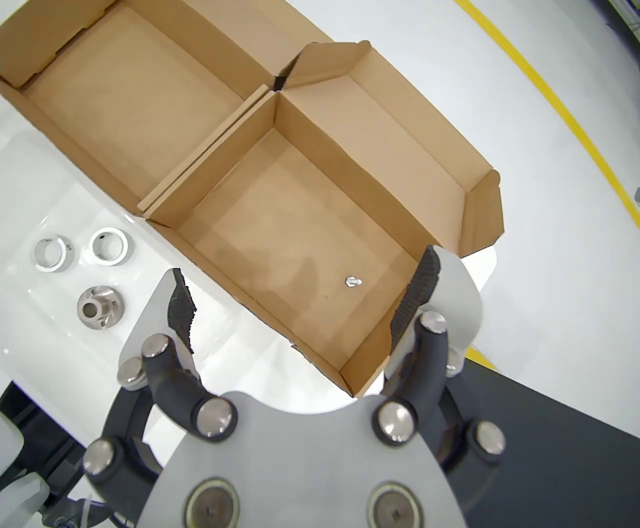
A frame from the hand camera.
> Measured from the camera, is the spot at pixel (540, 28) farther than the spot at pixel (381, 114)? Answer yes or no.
yes
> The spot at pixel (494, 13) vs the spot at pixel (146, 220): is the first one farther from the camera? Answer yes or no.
yes
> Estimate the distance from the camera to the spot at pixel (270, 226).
13.4 inches
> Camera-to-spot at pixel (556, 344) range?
48.3 inches
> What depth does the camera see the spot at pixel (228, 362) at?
12.8 inches
